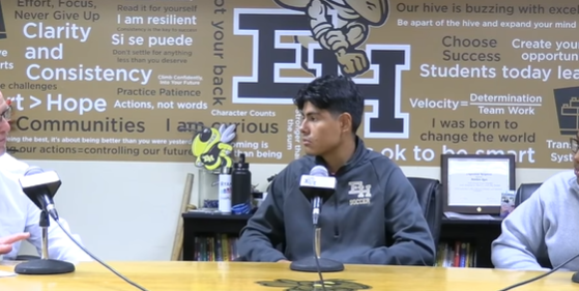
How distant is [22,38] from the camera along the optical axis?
3.92 meters

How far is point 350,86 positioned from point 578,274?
3.53ft

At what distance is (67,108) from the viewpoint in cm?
392

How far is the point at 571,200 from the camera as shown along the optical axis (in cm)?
232

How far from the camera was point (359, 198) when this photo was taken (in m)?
2.42

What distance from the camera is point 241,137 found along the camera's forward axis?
389 cm

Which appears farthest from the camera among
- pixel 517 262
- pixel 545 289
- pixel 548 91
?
pixel 548 91

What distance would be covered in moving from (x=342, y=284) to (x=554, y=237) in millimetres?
935

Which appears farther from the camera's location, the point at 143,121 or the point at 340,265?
the point at 143,121

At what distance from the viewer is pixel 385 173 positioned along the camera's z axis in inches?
97.5

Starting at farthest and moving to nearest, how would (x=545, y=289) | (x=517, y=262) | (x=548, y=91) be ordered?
(x=548, y=91) → (x=517, y=262) → (x=545, y=289)

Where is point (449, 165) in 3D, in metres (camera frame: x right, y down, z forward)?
(0.89, 0.11, 3.84)

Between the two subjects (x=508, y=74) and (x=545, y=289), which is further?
(x=508, y=74)

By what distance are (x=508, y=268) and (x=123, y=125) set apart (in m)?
2.43

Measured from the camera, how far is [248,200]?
12.1ft

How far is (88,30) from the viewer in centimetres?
391

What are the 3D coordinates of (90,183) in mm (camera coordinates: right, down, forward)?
(-1139, 219, 3942)

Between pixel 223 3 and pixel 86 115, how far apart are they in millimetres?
1006

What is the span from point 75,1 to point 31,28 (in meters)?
0.29

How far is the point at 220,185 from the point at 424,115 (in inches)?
47.9

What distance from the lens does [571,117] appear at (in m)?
3.85

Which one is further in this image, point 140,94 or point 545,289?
point 140,94

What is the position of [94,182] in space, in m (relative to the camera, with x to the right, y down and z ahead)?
(-1.12, 0.21, 3.94)
